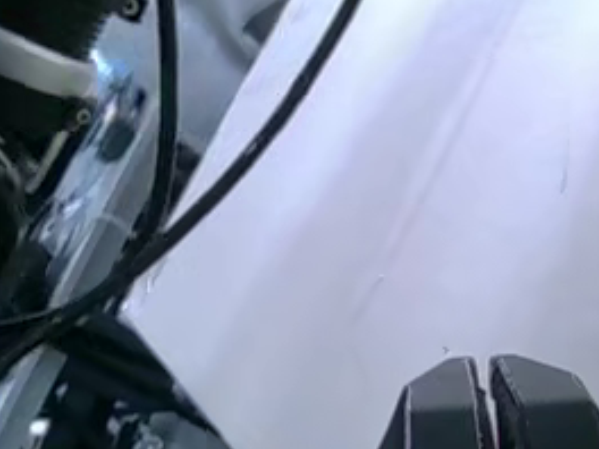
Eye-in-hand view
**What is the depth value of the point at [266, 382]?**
Its depth is about 372 mm.

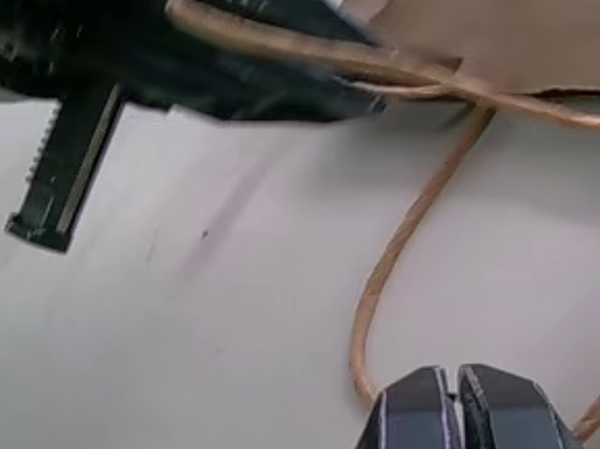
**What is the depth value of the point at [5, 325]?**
Its depth is about 296 mm.

